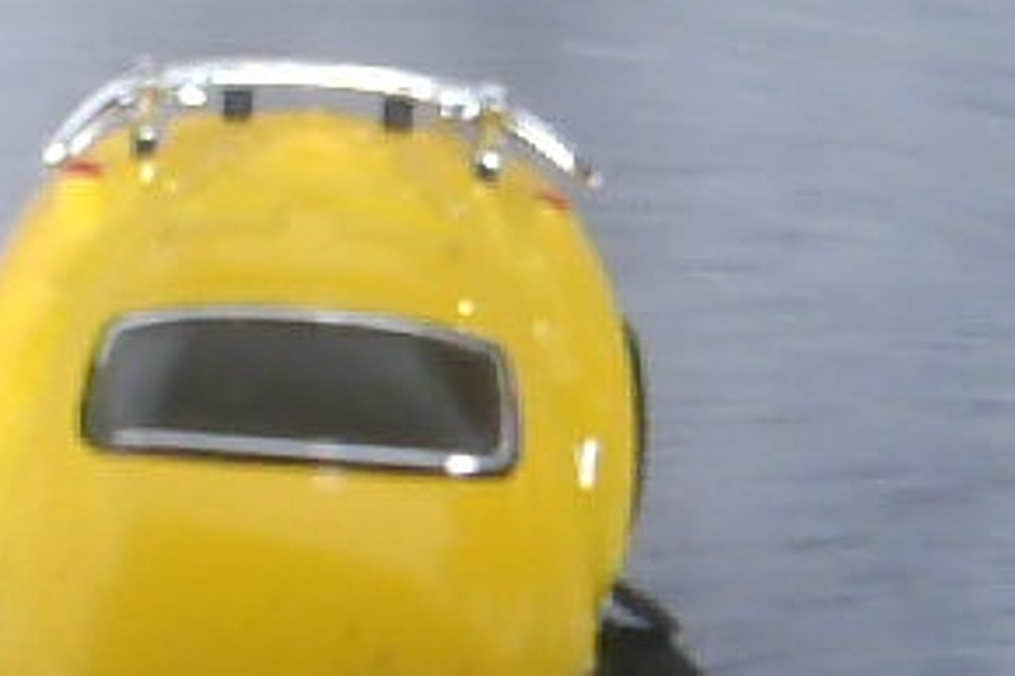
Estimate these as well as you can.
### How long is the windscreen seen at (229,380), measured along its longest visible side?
approx. 0.029m

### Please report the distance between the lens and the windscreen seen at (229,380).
approx. 0.116m

